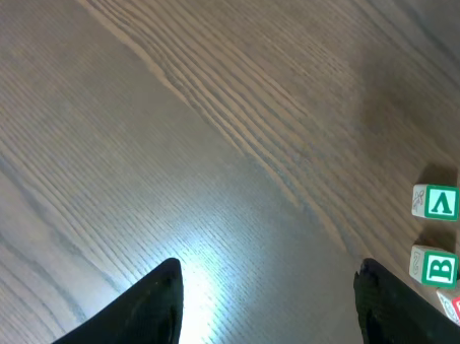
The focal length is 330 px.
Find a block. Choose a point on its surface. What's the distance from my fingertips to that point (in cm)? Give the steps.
Where the fingertips would meet: pixel (263, 278), depth ≈ 9.5 cm
Block: pixel (434, 262), depth ≈ 29.2 cm
Ahead = object depth − fingertip depth = 29.2 − 9.5 = 19.7 cm
Right of the fingertips ≈ 15.0 cm
Down from the fingertips ≈ 5.6 cm
Distance = √(ahead² + right² + down²) = √(19.7² + 15.0² + 5.6²) = 25.4 cm
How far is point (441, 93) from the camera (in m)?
0.333
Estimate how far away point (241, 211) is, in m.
0.337
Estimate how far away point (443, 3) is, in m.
0.340
